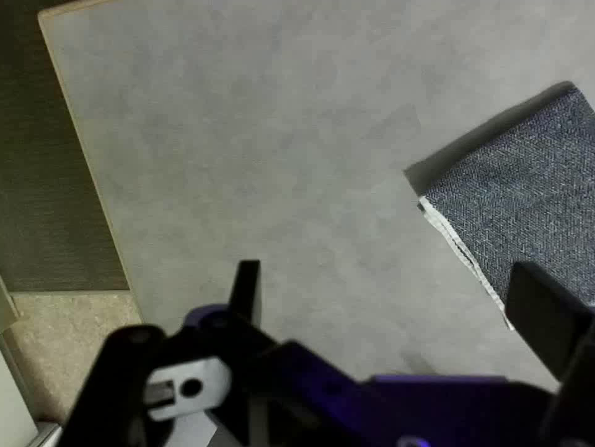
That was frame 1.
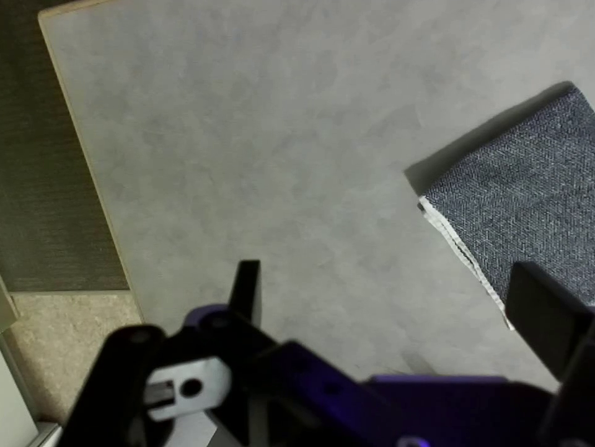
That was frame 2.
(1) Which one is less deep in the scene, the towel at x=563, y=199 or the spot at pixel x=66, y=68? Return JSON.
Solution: {"answer": "towel at x=563, y=199"}
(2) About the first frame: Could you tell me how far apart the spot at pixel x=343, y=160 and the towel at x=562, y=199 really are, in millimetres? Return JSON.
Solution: {"answer_mm": 271}
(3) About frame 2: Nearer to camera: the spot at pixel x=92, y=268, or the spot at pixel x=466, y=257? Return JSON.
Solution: {"answer": "spot at pixel x=466, y=257"}
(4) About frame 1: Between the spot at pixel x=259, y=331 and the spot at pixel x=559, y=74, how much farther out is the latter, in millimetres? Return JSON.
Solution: {"answer_mm": 403}
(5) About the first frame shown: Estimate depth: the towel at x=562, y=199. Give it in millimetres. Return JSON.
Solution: {"answer_mm": 533}
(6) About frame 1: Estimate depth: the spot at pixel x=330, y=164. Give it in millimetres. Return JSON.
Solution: {"answer_mm": 624}
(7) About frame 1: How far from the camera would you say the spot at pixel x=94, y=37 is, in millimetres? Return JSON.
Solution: {"answer_mm": 637}
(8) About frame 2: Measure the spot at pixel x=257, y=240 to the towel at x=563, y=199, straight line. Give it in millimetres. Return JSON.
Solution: {"answer_mm": 416}
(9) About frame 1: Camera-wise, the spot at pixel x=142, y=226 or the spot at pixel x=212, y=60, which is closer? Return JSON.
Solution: {"answer": "spot at pixel x=212, y=60"}
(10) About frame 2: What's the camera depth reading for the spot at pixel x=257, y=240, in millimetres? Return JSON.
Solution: {"answer_mm": 703}
